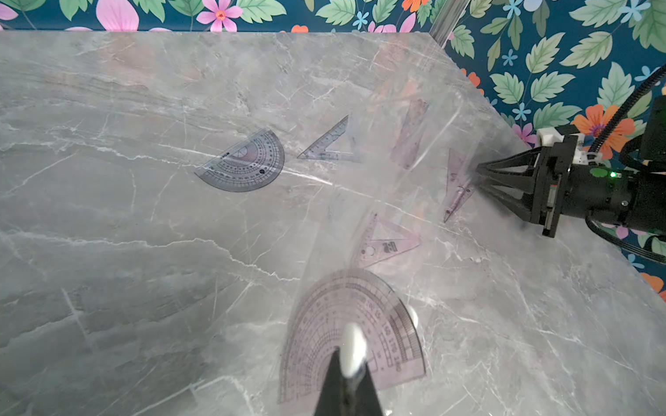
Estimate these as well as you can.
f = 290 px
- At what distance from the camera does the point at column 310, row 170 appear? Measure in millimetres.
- I'd estimate 342 millimeters.
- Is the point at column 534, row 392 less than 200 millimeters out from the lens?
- nope
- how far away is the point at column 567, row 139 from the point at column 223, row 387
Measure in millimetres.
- The distance is about 398 millimeters.
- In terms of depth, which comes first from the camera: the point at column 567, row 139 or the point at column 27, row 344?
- The point at column 27, row 344 is closest.
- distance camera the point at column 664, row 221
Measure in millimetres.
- Roughly 247 millimeters.
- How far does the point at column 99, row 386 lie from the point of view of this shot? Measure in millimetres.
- The point at column 99, row 386 sits about 207 millimeters away.
